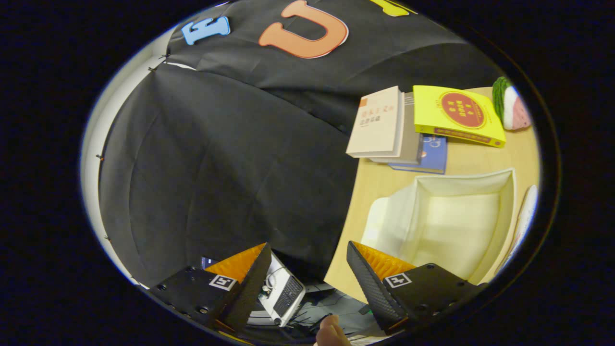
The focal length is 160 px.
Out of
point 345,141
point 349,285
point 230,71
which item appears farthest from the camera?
point 345,141

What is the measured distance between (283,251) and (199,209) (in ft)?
1.71

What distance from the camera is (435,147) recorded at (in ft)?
0.94

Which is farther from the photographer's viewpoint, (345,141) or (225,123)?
(345,141)

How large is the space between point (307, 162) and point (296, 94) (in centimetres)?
38.9

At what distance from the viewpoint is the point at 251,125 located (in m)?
0.64

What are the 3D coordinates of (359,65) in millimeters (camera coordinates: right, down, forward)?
(172, -465, 398)

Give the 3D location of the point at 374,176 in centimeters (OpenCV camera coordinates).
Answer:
(21.5, -0.1, 50.4)

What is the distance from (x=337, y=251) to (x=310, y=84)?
756mm

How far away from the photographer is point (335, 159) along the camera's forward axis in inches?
33.03

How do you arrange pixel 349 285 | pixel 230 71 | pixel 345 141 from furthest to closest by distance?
pixel 345 141
pixel 230 71
pixel 349 285

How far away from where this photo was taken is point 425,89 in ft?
0.90

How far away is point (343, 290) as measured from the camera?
1.150ft

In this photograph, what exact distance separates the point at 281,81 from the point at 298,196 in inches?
25.58

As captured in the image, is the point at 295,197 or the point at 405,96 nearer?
the point at 405,96

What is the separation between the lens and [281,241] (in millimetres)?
767

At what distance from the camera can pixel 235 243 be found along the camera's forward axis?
664 millimetres

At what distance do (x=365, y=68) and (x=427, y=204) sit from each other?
547 millimetres

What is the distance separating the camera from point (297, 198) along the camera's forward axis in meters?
0.78

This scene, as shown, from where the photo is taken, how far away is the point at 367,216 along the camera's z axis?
450 mm

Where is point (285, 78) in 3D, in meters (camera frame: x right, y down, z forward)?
(-0.115, -0.496, 0.538)

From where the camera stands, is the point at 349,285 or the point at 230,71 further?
the point at 230,71

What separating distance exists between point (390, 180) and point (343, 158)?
1.451 ft
